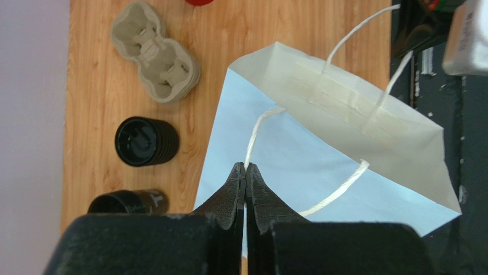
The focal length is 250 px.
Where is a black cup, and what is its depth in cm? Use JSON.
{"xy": [146, 136], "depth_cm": 45.1}
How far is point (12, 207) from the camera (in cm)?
50.0
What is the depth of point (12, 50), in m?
0.492
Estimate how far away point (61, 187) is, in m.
0.595
